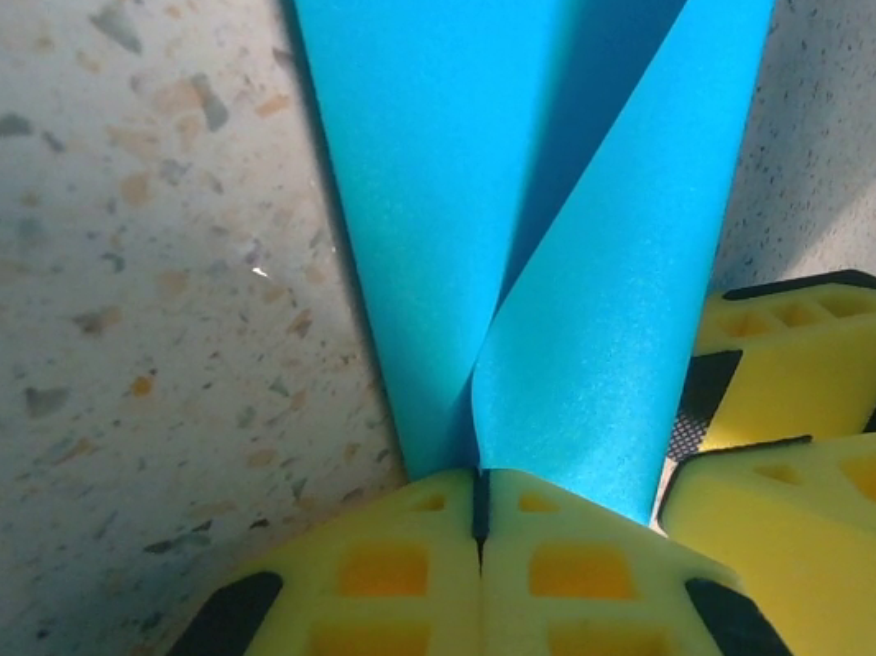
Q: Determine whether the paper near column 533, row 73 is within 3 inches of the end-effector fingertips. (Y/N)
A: Y
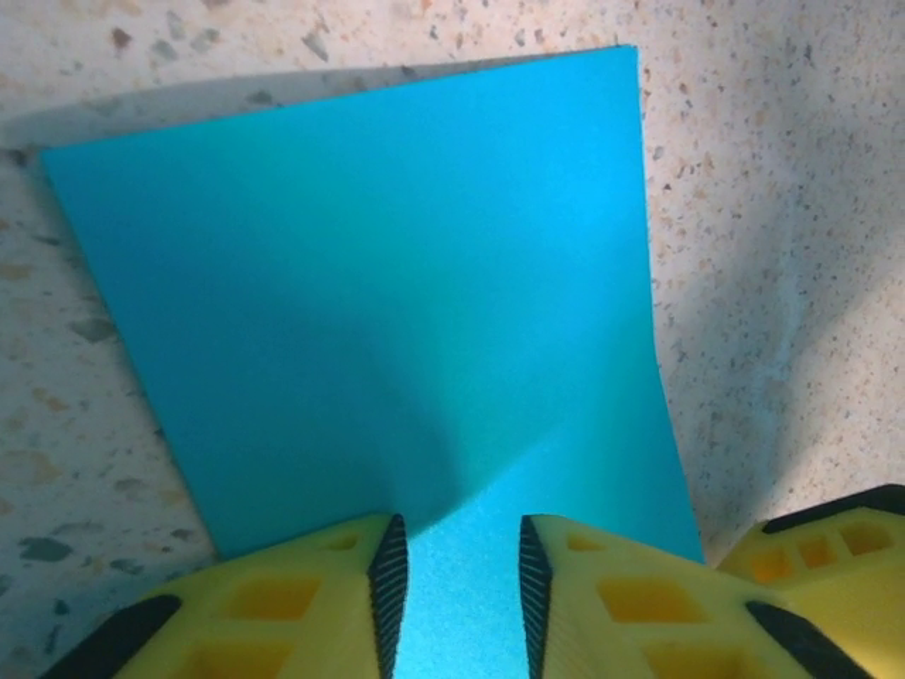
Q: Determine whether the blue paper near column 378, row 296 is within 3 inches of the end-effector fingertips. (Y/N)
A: Y
